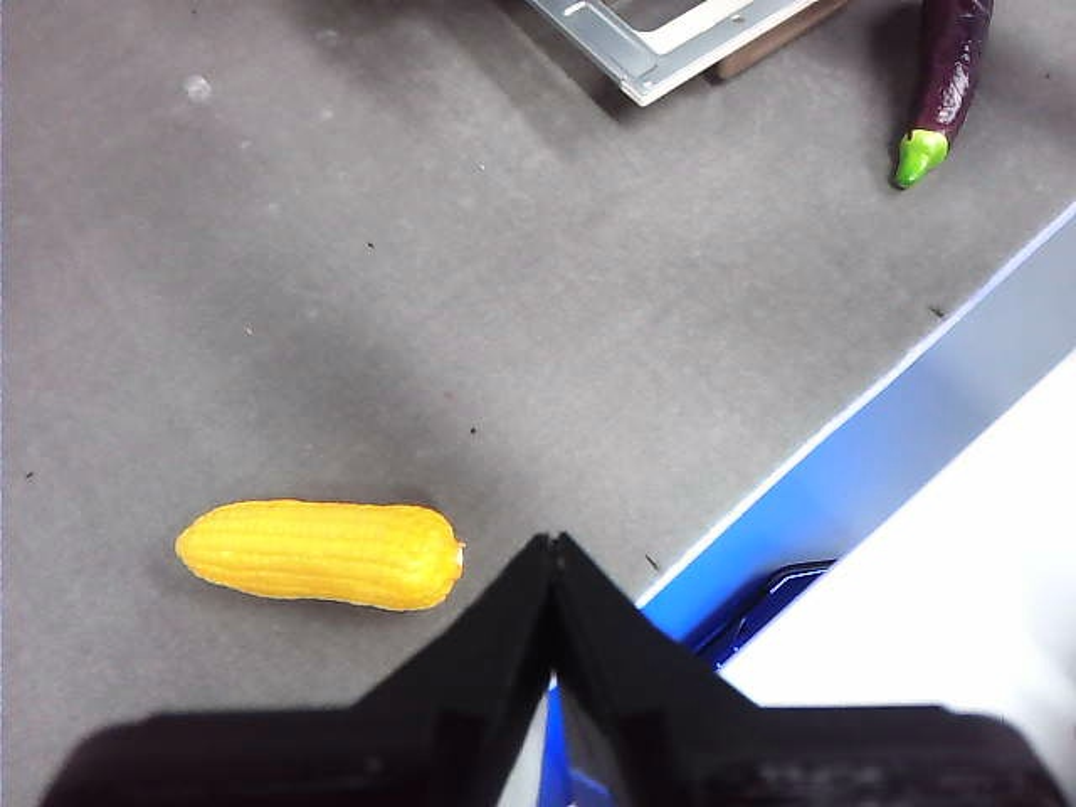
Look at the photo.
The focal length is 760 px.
> Let me know the length of the yellow corn cob.
Roughly 0.134 meters.
> Can you tell whether the yellow corn cob is broader than 0.03 meters? (yes/no)
Yes.
